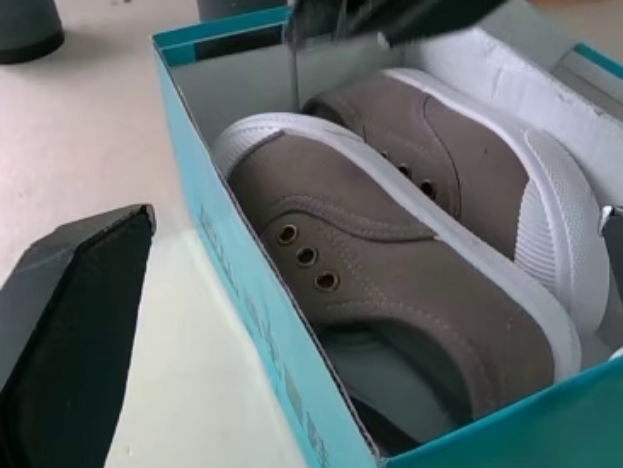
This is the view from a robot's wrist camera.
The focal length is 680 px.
- How distant is the point at 295,356 from the point at 104,375? (in centimetres) Round it. Digits only.
= 10
- Estimate the camera's range to the point at 104,375. (in centimetres) Round it. Digits only.
= 8
- Given the point at 259,99 and the point at 104,160, return the one closer to the camera.
= point at 259,99
- From where this photo was taken, how far away is the point at 370,176? (in centimetres) Round it. Digits only.
= 24
- Could you figure out which of the point at 577,278 and the point at 295,356 is farther away?
= point at 577,278
